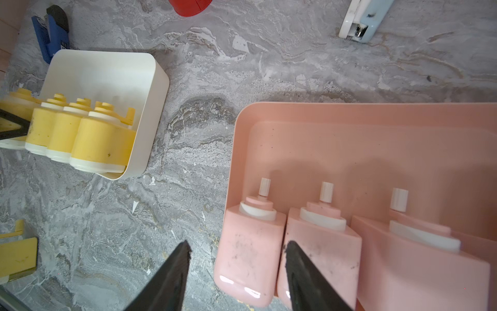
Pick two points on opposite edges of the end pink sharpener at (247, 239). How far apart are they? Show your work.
True size ≈ 5.2 cm
Endpoints: (221, 236), (281, 245)
Size in the image = √((281 - 221)² + (245 - 236)²) = 61 px
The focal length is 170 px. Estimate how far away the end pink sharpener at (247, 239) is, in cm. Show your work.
Distance = focal length × true size / size in the image = 170 × 5.2 / 61 = 14.5 cm
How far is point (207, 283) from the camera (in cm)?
23.0
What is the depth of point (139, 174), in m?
0.282
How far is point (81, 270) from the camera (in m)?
0.295
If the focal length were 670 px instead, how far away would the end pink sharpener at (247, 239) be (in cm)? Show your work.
Distance = focal length × true size / size in the image = 670 × 5.2 / 61 = 57.1 cm
